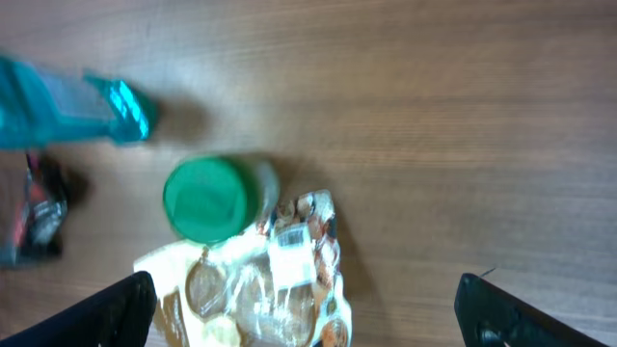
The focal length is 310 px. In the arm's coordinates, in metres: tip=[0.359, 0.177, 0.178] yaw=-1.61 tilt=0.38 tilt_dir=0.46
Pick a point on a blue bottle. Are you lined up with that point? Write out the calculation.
Blue bottle: at (59, 107)
Going straight down, the gripper lands at: (346, 192)
Error right in the picture ≈ -0.199 m
Error up in the picture ≈ 0.068 m
Picture right, in the arm's axes = (cos(yaw), sin(yaw)) = (cos(-1.61), sin(-1.61)) = (-0.039, -0.999)
Picture up, in the arm's axes = (-sin(yaw), cos(yaw)) = (0.999, -0.039)
Move = error right × picture right + error up × picture up = -0.199 × (-0.039, -0.999) + 0.068 × (0.999, -0.039) = (0.076, 0.196) m
Target = tip + move = (0.359, 0.177) + (0.076, 0.196) = (0.435, 0.373) m
Distance to move = √(0.076² + 0.196²) = 0.210 m
Lined up (within 0.02 m)? 0.210 ≥ 0.02, so no
